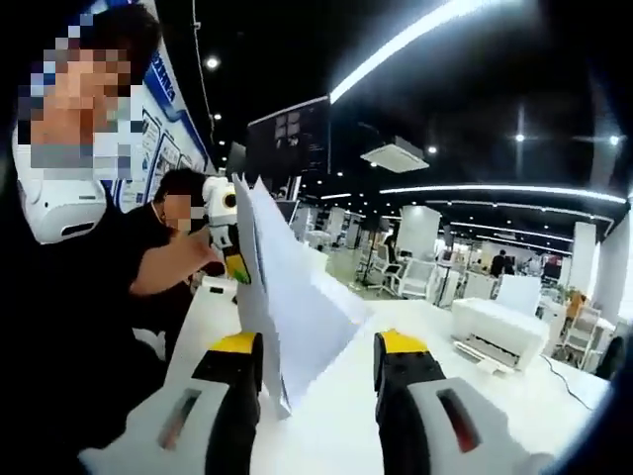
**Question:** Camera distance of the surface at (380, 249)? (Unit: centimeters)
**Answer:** 391 cm

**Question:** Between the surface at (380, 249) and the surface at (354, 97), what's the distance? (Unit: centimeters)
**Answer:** 275 cm

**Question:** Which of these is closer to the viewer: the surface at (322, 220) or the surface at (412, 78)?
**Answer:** the surface at (412, 78)

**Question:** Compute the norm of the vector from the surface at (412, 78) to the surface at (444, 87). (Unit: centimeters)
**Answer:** 38 cm

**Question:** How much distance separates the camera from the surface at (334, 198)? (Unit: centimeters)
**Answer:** 562 cm

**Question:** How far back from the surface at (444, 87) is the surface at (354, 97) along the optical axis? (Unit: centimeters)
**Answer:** 71 cm

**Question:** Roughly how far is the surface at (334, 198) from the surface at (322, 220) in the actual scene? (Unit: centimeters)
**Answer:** 69 cm

